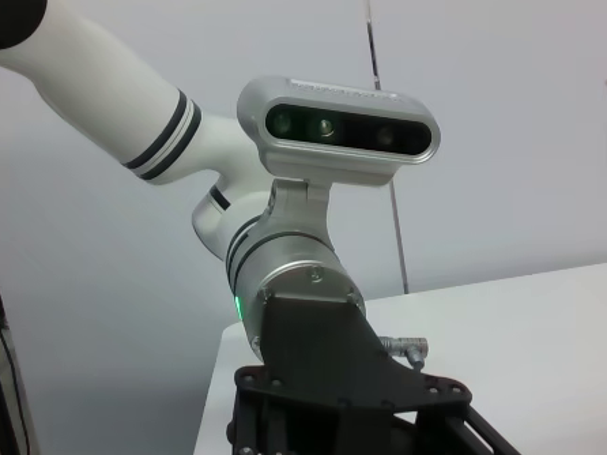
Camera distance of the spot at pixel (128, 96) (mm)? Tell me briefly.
About 524 millimeters from the camera.
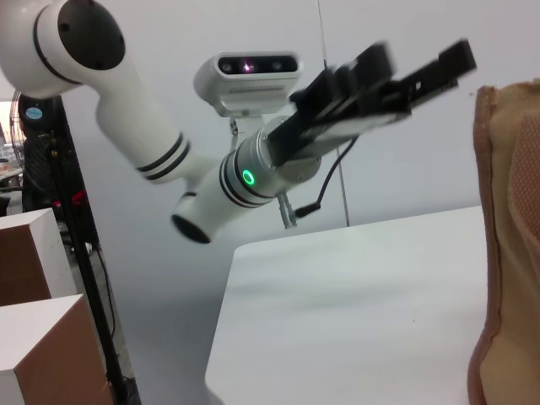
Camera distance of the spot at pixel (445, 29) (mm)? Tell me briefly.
About 785 millimeters from the camera.
